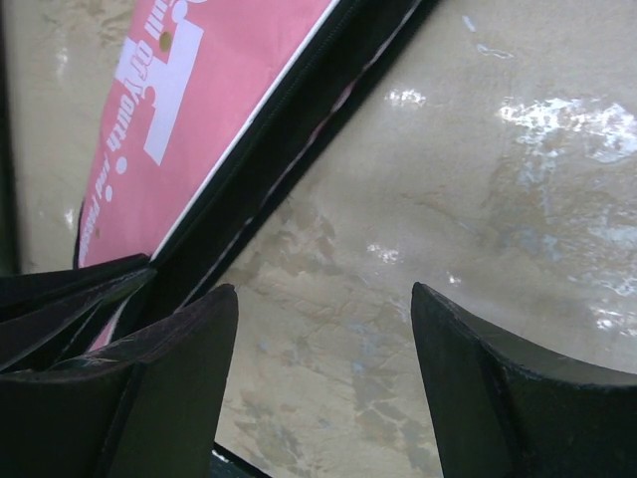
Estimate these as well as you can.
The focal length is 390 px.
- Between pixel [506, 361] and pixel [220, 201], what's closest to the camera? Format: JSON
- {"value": "pixel [506, 361]"}
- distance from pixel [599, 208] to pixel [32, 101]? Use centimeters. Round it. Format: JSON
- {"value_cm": 47}
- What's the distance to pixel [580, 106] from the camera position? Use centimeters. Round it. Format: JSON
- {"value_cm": 17}
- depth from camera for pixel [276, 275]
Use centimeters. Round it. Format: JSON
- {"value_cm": 27}
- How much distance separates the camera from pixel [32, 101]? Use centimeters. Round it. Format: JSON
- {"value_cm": 37}
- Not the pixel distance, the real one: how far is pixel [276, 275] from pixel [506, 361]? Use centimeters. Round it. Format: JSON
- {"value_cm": 20}
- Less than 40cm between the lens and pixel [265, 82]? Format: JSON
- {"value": true}
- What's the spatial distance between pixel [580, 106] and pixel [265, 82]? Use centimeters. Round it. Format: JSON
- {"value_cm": 14}
